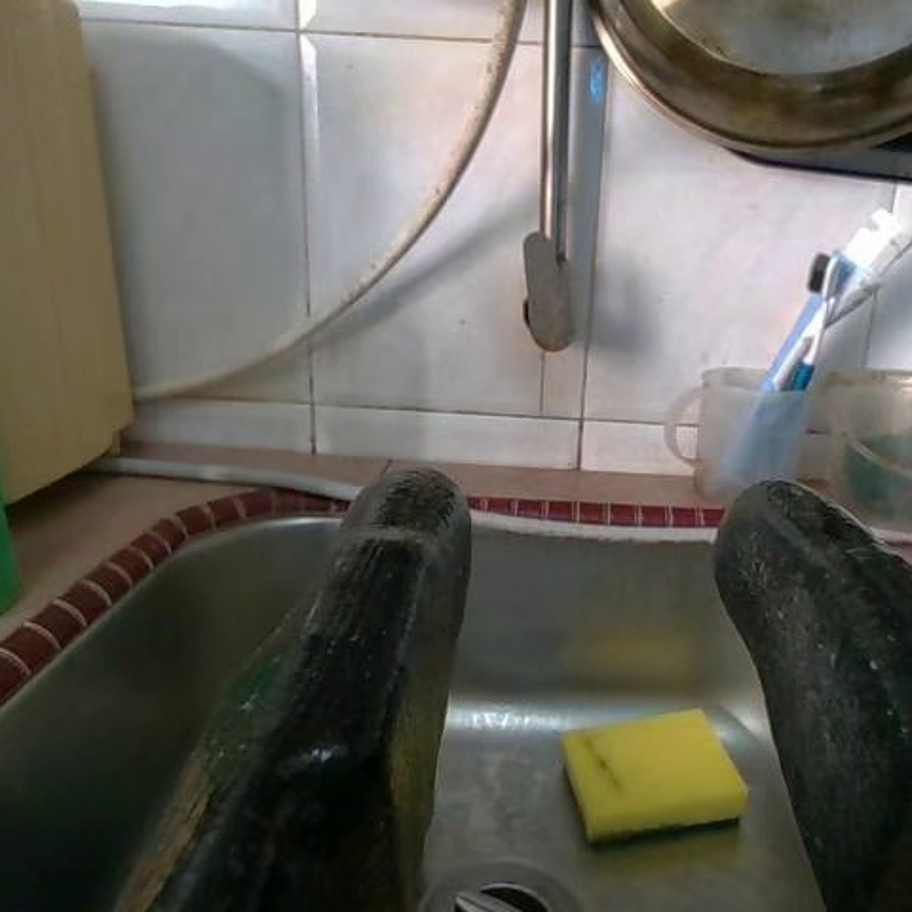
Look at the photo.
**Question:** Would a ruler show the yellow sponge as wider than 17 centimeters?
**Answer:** no

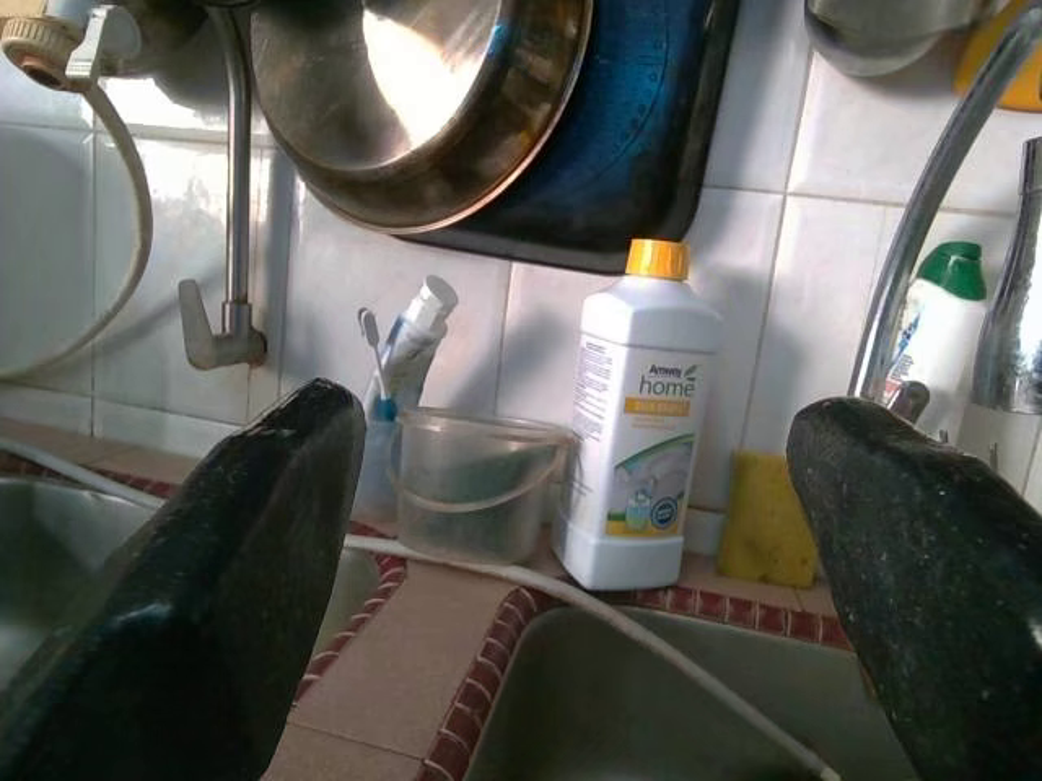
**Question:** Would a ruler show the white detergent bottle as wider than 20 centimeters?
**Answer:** no

